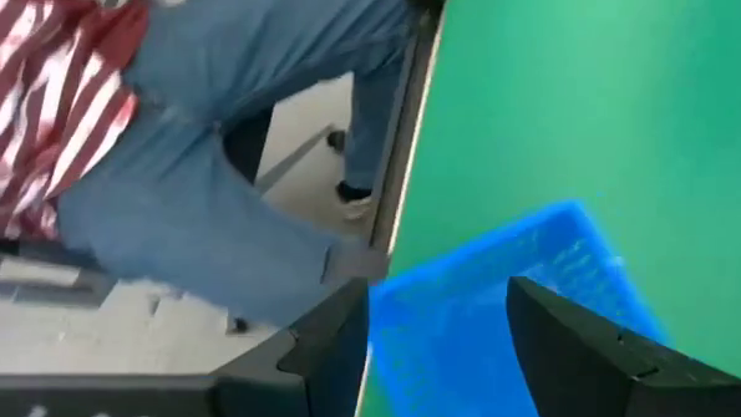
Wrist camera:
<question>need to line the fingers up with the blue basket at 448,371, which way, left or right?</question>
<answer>Right for the blue basket at 448,371.</answer>
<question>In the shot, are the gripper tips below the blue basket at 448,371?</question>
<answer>No.</answer>
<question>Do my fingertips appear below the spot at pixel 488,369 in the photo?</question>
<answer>No.</answer>
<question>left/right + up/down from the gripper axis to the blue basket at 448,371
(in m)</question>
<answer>Go 0.016 meters right and 0.094 meters down.</answer>
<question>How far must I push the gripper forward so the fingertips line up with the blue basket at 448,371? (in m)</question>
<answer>About 0.080 meters.</answer>
